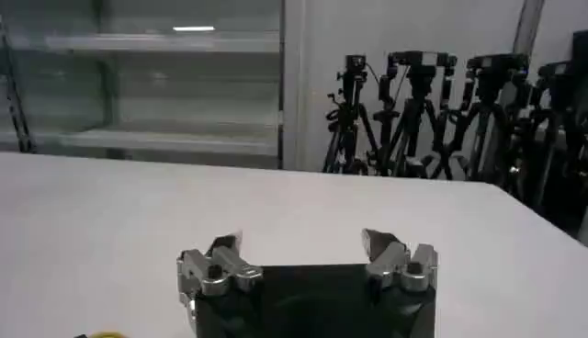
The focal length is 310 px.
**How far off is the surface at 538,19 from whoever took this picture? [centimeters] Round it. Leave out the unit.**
139

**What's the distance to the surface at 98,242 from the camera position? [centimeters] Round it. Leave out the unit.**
38

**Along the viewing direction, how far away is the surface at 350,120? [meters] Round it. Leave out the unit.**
1.10

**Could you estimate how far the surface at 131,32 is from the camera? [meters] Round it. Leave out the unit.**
1.42

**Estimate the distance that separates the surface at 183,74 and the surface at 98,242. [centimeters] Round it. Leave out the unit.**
123

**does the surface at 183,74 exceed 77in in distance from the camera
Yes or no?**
no

